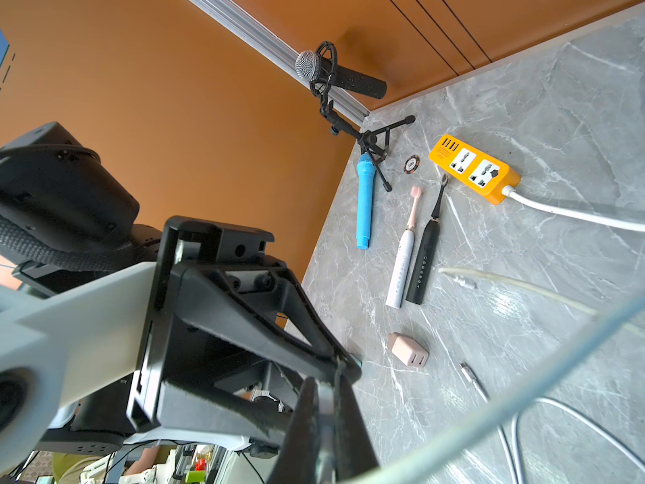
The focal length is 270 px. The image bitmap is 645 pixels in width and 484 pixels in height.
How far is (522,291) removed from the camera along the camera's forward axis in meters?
0.332

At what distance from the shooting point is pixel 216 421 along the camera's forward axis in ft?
0.380

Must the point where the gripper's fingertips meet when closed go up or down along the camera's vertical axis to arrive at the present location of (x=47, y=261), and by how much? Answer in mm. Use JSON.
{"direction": "up", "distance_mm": 38}

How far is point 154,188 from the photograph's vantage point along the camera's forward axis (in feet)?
2.205

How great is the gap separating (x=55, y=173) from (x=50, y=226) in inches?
1.05

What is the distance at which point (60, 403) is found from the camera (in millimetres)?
111

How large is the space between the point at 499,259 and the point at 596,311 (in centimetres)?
11.2

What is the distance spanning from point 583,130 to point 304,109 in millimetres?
651

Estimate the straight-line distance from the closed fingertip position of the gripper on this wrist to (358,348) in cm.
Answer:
47.5

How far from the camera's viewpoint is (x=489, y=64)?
49.0 cm

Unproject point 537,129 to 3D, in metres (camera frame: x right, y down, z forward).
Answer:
(0.307, -0.149, 0.377)

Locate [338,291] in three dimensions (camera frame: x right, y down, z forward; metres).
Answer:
(0.040, 0.110, 0.658)

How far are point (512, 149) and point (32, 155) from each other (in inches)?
20.05

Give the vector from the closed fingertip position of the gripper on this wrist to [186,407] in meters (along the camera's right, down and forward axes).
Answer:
(-0.061, 0.018, 0.023)

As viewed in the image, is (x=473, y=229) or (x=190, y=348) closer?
(x=190, y=348)

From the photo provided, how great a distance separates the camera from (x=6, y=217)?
13.8 cm

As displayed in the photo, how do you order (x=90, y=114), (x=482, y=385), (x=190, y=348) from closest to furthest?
(x=190, y=348), (x=482, y=385), (x=90, y=114)

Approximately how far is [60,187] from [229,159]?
63.4 centimetres

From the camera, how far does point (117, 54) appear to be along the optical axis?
1.960 ft

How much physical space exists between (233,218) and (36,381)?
70.2 cm

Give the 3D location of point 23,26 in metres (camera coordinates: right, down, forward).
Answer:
(-0.583, -0.394, 0.529)

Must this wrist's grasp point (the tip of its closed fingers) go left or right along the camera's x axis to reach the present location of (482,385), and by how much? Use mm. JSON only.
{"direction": "right", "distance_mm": 198}

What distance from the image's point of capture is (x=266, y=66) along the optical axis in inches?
28.97

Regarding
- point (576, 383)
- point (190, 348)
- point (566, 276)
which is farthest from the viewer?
point (566, 276)

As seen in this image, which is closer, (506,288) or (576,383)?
(576,383)

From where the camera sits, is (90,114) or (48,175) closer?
(48,175)

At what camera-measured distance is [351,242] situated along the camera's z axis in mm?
678
